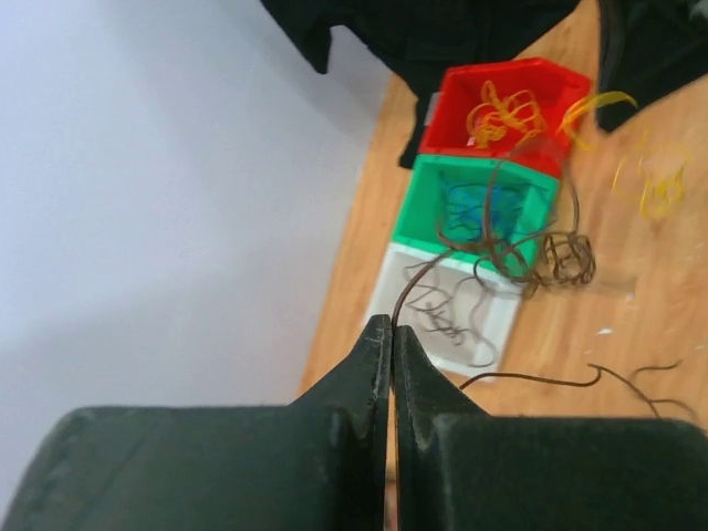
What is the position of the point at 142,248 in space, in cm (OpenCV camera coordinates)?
(-27.7, -2.2, 65.2)

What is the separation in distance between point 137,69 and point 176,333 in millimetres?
350

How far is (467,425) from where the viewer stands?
3.3cm

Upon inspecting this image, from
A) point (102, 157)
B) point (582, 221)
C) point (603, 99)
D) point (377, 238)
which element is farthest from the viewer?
point (377, 238)

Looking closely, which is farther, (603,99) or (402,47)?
(402,47)

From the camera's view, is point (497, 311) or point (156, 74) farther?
point (156, 74)

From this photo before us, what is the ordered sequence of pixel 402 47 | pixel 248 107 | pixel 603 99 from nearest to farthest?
pixel 603 99 < pixel 402 47 < pixel 248 107

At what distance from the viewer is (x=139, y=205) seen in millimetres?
641

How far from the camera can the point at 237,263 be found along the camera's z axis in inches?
28.98

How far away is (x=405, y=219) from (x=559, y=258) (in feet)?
0.655

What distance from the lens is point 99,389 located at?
64.8 centimetres

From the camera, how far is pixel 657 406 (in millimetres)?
418

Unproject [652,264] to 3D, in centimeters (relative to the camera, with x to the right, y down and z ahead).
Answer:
(29.7, -0.1, 45.0)

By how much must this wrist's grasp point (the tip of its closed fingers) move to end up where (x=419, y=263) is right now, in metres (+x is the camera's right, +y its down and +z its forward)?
(0.075, -0.022, 0.477)

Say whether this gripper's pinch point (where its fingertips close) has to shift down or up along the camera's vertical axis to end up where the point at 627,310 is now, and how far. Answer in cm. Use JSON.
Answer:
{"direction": "down", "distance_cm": 2.5}

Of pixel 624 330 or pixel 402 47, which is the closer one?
pixel 624 330

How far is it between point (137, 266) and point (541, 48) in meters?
0.604

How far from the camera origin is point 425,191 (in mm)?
631

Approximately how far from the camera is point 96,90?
59.2 cm

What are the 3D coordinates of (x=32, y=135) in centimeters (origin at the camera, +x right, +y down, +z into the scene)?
(-35.7, -14.5, 56.3)

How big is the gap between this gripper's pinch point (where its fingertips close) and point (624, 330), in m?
0.404

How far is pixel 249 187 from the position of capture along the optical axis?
2.387 ft

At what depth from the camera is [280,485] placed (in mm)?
32

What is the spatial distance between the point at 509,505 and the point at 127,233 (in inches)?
26.77

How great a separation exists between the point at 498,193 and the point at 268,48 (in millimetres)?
397

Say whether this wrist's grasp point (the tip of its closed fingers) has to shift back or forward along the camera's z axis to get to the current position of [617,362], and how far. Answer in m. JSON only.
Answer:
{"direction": "forward", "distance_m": 0.305}

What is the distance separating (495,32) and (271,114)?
0.343 m
